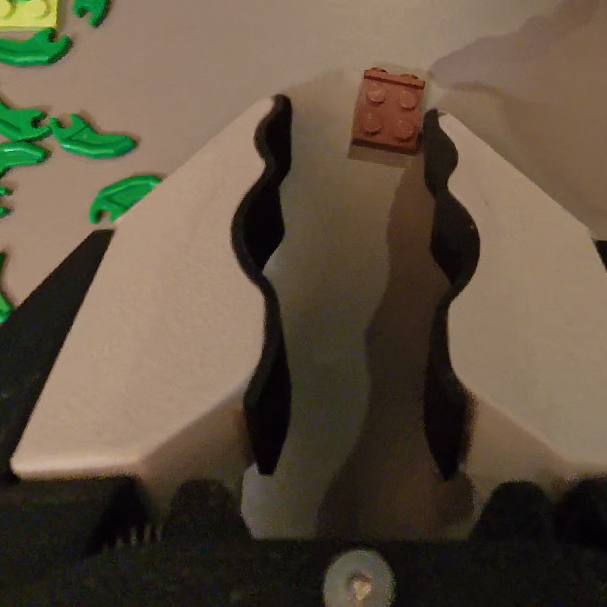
estimated 3D distance, the surface at 188,363 to the surface at 95,139: 87 millimeters.
depth of the surface at 287,282: 148 millimeters.
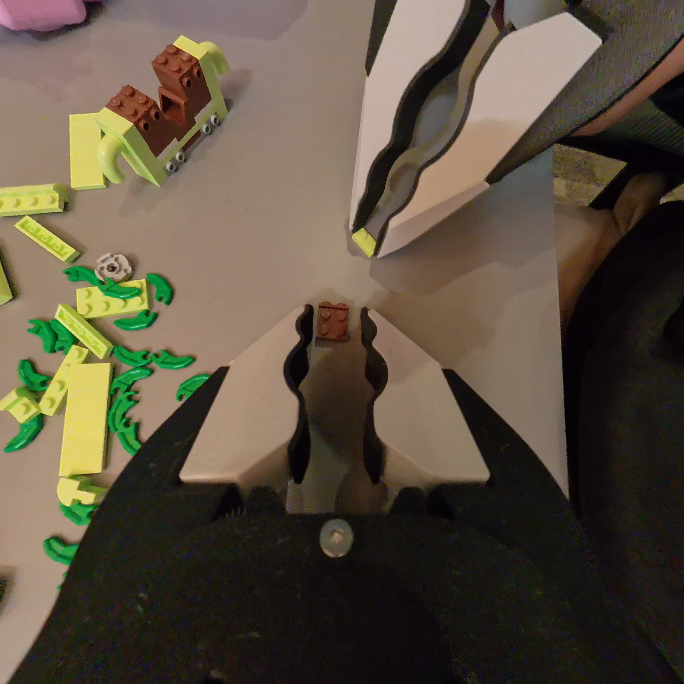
estimated 3D distance, the surface at 363,350 to the surface at 151,148: 149 millimeters.
depth of the surface at 363,350: 151 millimeters.
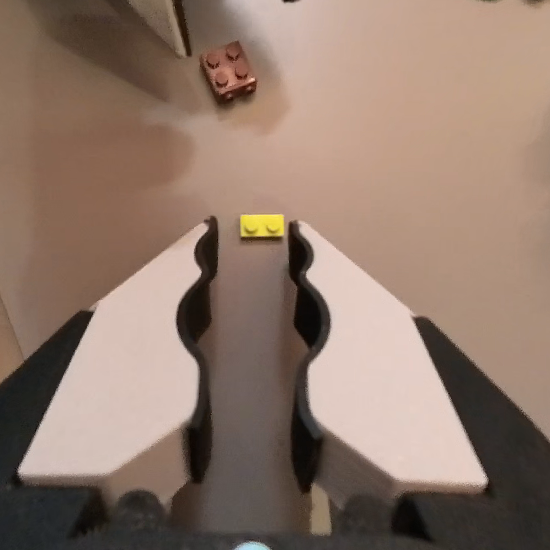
estimated 3D distance, the surface at 423,275 to the surface at 298,419: 108 millimeters.
depth of the surface at 537,304: 176 millimeters.
